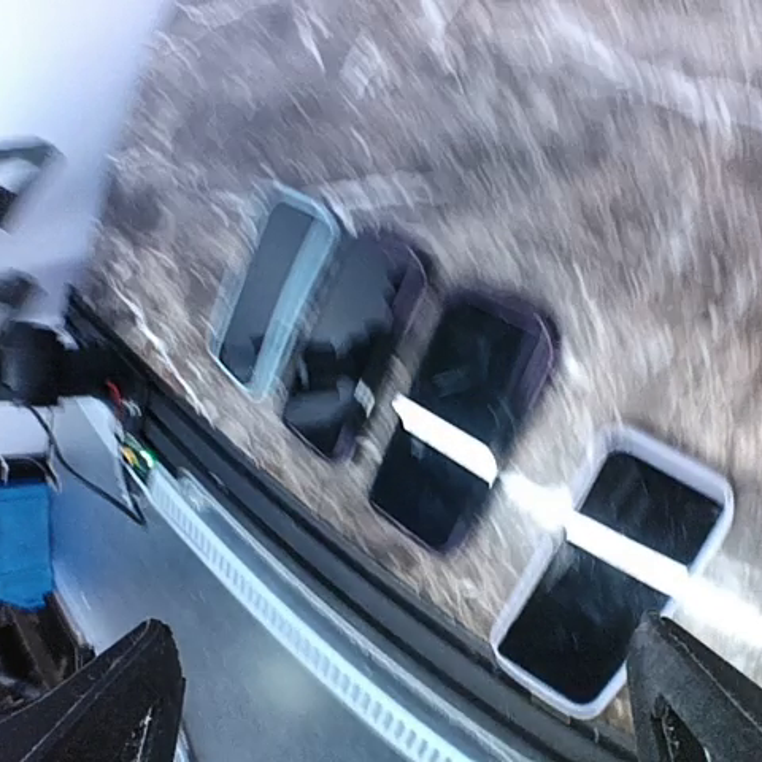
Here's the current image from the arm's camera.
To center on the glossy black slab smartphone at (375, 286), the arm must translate left.
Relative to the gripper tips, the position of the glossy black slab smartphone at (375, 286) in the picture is higher.
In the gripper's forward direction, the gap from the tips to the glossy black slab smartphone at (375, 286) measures 10.7 inches.
